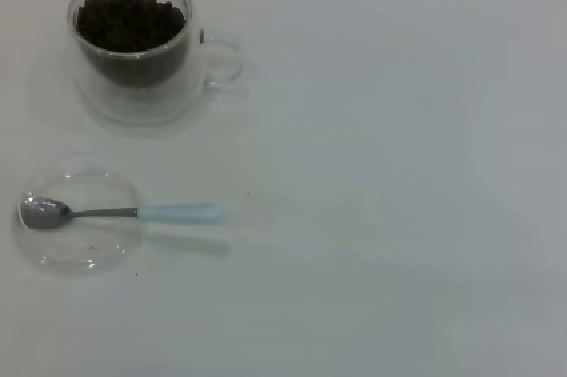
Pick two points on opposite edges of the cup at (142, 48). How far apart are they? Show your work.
True size: about 11.4 cm
Edge pixels: (87, 101), (192, 1)
Size in the image = sqrt((192 - 87)^2 + (101 - 1)^2) = 145 px
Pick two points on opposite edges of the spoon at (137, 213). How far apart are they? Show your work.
True size: about 13.5 cm
Edge pixels: (20, 213), (220, 213)
Size in the image = 220 - 20 = 200 px
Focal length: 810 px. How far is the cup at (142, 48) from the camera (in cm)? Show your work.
Depth = focal length * true size / size in the image = 810 * 11.4 / 145 = 63.7 cm
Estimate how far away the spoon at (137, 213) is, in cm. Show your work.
Depth = focal length * true size / size in the image = 810 * 13.5 / 200 = 54.7 cm
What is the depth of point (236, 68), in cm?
64.6
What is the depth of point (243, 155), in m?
0.600
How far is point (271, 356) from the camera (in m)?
0.514
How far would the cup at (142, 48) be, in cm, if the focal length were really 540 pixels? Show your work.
Depth = focal length * true size / size in the image = 540 * 11.4 / 145 = 42.5 cm
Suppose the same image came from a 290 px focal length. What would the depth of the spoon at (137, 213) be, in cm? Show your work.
Depth = focal length * true size / size in the image = 290 * 13.5 / 200 = 19.6 cm
